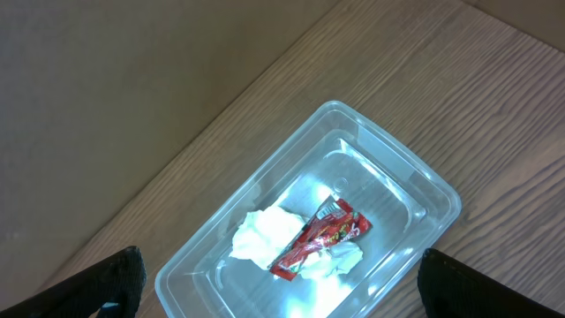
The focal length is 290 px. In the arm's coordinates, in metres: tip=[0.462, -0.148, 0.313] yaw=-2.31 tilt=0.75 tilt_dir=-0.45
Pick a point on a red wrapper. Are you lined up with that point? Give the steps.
Red wrapper: at (336, 224)
Going straight down, the gripper lands at: (339, 247)
Gap right in the picture ≈ -0.002 m
Gap up in the picture ≈ 0.028 m
Picture right, in the arm's axes = (cos(yaw), sin(yaw)) = (cos(-2.31), sin(-2.31)) = (-0.674, -0.739)
Picture up, in the arm's axes = (-sin(yaw), cos(yaw)) = (0.739, -0.674)
Move = gap right * picture right + gap up * picture up = -0.002 * (-0.674, -0.739) + 0.028 * (0.739, -0.674) = (0.022, -0.017) m
New position = tip + move = (0.462, -0.148) + (0.022, -0.017) = (0.484, -0.165) m
Length of the move = sqrt(0.022^2 + (-0.017)^2) = 0.028 m
Lined up (within 0.02 m)? 0.028 >= 0.02, so no
